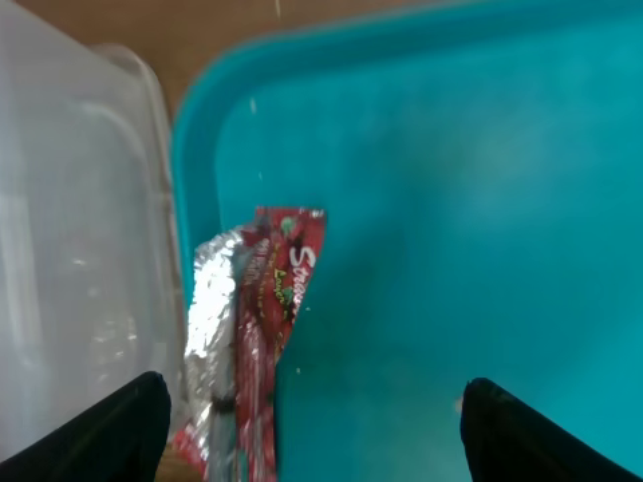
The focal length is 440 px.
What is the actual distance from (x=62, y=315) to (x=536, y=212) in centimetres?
22.6

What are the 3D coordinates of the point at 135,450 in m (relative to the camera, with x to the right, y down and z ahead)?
(-0.034, 0.038, 0.079)

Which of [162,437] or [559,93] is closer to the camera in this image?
[162,437]

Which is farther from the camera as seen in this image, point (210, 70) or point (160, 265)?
point (160, 265)

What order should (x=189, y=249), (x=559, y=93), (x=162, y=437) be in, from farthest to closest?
(x=189, y=249) → (x=559, y=93) → (x=162, y=437)

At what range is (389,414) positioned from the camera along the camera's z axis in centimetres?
18.6

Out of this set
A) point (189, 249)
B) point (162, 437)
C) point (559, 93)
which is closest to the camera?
point (162, 437)

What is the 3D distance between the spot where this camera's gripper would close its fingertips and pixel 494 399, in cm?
3.7

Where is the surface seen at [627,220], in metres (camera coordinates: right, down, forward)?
(0.113, -0.008, 0.161)

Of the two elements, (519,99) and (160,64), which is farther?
(160,64)

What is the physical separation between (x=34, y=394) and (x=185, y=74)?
0.601ft

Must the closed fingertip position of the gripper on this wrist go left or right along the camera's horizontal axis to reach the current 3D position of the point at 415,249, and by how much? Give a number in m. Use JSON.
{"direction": "right", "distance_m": 0.041}

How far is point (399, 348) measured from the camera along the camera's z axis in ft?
0.602

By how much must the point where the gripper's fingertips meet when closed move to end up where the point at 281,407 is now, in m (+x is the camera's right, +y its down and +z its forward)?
(-0.016, 0.042, 0.103)

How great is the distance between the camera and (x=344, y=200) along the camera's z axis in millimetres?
184

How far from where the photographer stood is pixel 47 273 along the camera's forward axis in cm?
21.8

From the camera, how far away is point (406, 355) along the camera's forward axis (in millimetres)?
183

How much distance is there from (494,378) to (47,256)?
8.58 inches

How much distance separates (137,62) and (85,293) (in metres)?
0.115

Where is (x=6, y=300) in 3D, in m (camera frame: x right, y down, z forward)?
(-0.166, 0.031, 0.226)

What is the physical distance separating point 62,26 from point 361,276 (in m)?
0.191

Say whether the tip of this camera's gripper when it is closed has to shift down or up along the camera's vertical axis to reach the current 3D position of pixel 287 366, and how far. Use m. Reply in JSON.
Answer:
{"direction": "down", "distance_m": 0.022}

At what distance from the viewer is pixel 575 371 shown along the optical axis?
0.552ft

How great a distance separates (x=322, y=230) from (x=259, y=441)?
0.297 feet

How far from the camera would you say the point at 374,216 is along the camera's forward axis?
18.2 centimetres

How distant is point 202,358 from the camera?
0.152 metres

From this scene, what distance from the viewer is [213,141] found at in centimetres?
19.4
